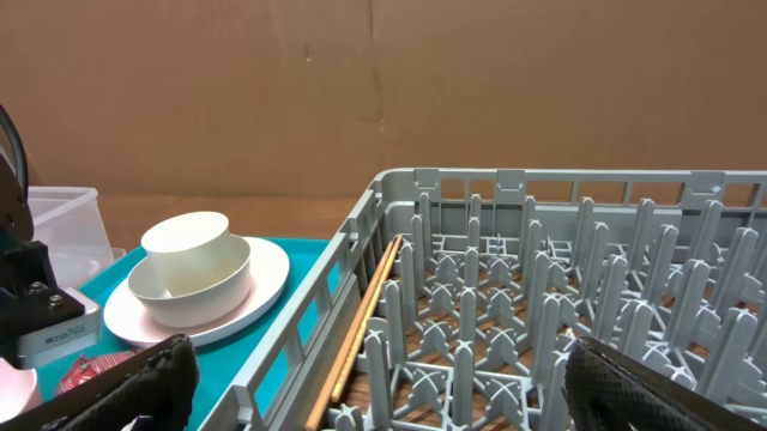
What's the lateral misalignment of the wooden chopstick at (358, 323) relative to the jaws, in cm?
Answer: 2.0 cm left
How far ahead of the fingertips is the wooden chopstick at (358, 323), measured along the gripper's pointing direction?
1) 7.8 cm
2) 12.4 cm
3) 19.5 cm
Answer: 3) 19.5 cm
